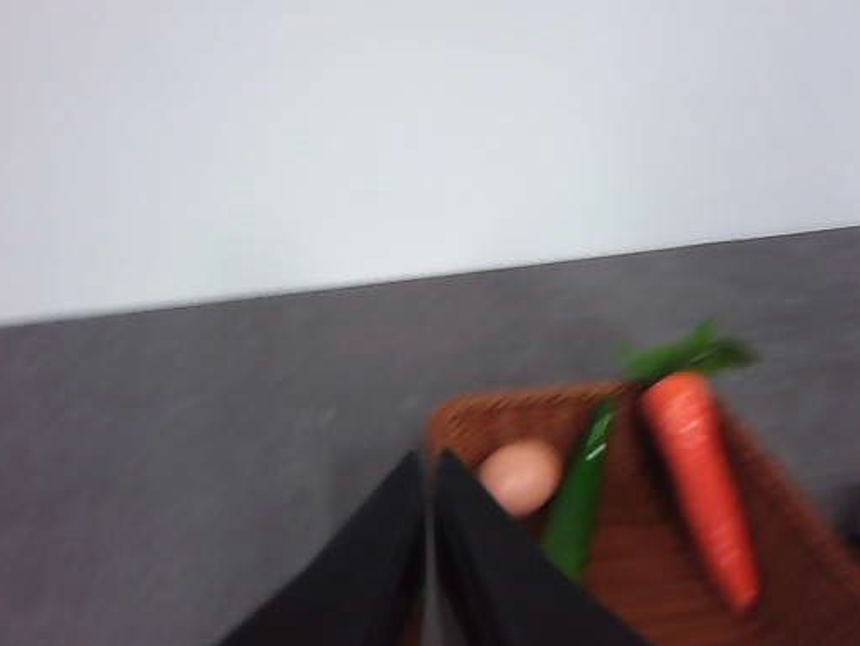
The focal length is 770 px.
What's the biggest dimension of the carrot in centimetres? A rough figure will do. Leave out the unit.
14
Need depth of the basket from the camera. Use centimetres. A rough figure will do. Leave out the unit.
41
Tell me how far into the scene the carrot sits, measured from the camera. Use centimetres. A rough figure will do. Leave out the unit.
46
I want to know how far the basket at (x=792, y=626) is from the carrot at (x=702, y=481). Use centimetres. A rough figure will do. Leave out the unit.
9
